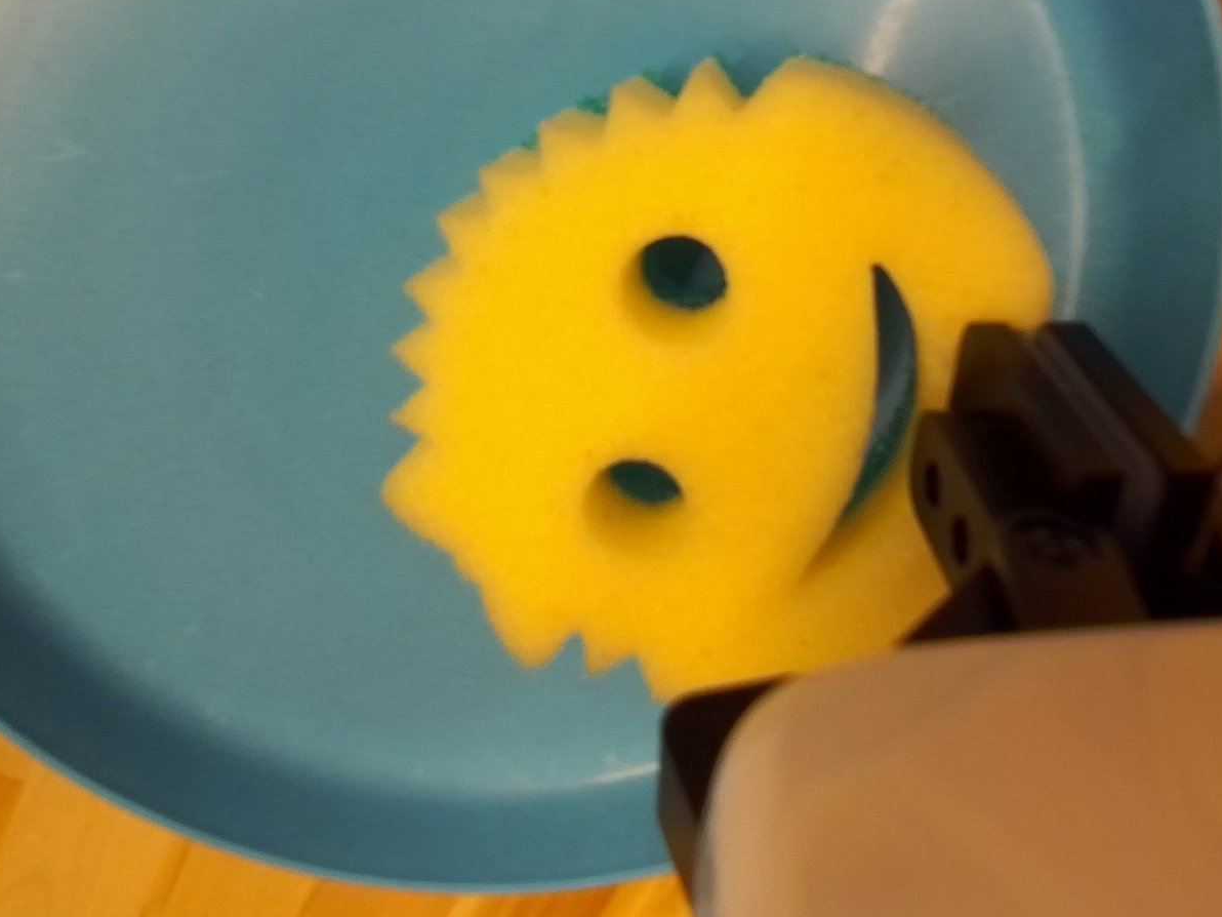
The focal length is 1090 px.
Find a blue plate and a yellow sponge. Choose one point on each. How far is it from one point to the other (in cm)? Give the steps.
Blue plate: pixel (71, 260), depth: about 19.4 cm
Yellow sponge: pixel (655, 384), depth: about 16.3 cm
Offset in the image plane: about 10.5 cm
Depth offset = 19.4 - 16.3 = 3.1 cm
Straight-line distance = sqrt(offset in the image plane^2 + depth offset^2) = sqrt(10.5^2 + 3.1^2) = 10.9 cm
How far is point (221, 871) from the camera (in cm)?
26.4
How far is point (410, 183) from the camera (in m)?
0.192
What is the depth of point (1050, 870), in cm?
6.3
